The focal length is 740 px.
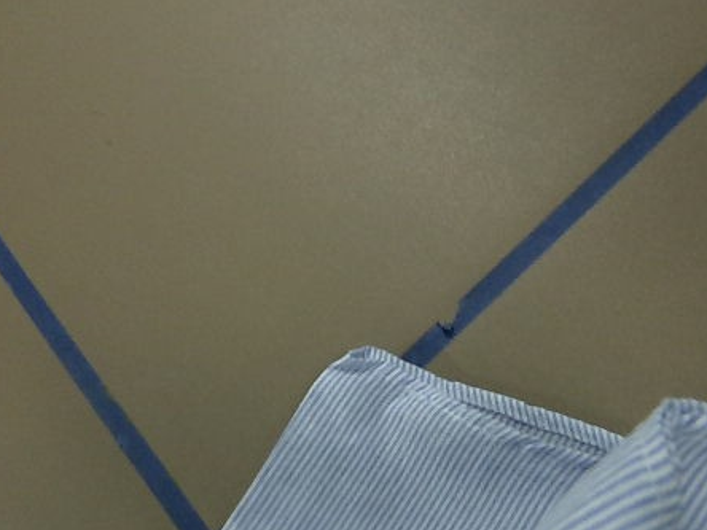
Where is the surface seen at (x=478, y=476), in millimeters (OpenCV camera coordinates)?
(44, 75, 255)

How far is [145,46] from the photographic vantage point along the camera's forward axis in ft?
1.251

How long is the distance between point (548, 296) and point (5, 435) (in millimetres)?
238

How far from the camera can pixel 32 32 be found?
408 mm

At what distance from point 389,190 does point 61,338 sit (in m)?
0.159

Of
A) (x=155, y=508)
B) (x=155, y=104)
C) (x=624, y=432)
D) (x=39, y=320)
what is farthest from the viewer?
(x=155, y=104)

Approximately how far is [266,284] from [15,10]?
0.756ft

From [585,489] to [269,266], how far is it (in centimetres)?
16.7

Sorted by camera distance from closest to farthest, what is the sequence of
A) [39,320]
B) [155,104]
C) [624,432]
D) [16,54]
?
[624,432]
[39,320]
[155,104]
[16,54]

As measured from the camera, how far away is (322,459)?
0.899 feet

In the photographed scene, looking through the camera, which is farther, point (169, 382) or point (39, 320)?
point (39, 320)

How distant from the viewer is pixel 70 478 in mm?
312

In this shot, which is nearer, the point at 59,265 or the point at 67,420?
the point at 67,420

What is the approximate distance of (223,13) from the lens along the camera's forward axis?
373mm

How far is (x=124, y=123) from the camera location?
0.368 m

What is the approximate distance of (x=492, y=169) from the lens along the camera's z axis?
0.302 metres

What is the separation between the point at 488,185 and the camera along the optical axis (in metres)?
0.300

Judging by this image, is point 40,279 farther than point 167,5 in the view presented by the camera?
No

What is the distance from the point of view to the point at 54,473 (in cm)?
31.5

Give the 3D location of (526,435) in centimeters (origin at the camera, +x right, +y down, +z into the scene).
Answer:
(6.1, 6.1, 25.6)

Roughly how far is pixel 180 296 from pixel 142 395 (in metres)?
0.044

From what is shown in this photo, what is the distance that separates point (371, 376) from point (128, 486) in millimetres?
111

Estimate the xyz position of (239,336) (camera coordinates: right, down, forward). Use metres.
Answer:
(-0.047, 0.030, 0.308)
